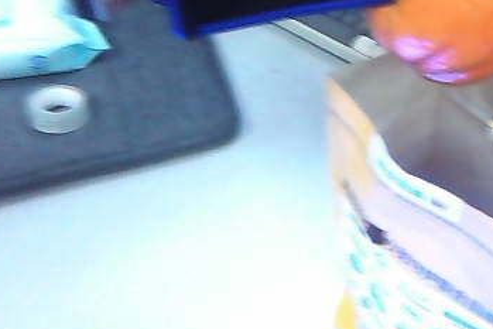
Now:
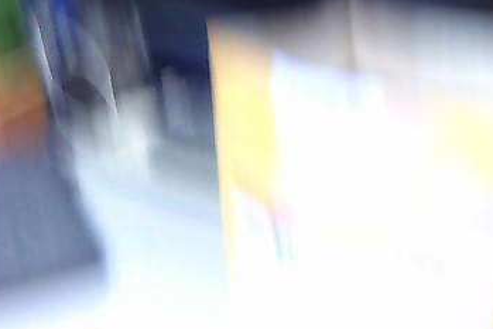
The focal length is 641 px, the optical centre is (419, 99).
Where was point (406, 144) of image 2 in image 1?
[479, 232]
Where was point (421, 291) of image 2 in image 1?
[482, 314]
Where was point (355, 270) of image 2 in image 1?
[432, 282]
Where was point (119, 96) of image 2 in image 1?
out of view
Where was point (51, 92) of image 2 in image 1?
out of view
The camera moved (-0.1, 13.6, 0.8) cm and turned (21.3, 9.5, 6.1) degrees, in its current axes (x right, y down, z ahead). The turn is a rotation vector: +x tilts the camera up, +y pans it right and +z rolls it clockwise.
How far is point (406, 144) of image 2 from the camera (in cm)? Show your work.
Match in image 1: (479, 232)
Lens distortion: small
Without the rotation = (479, 232) rotated by (-21.3, -9.5, -6.1) degrees = (403, 512)
Disparity in y = 512 − 144 = 368 px
Pixels from centre = 512 − 99 = 413 px
Depth = (focal length × move down − pixels from centre × move ahead) ÷ disparity = (641 × 13.6 − 413 × 0.8) ÷ 368 = (8717.6 − 330.4) ÷ 368 = 8387.2 ÷ 368 = 22.8 cm
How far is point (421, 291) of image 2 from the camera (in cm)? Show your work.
Match in image 1: (482, 314)
Lens distortion: small
Without the rotation = (482, 314) rotated by (-21.3, -9.5, -6.1) degrees = (419, 626)
Disparity in y = 626 − 291 = 335 px
Pixels from centre = 626 − 99 = 527 px
Depth = (focal length × move down − pixels from centre × move ahead) ÷ disparity = (641 × 13.6 − 527 × 0.8) ÷ 335 = (8717.6 − 421.6) ÷ 335 = 8296 ÷ 335 = 24.8 cm
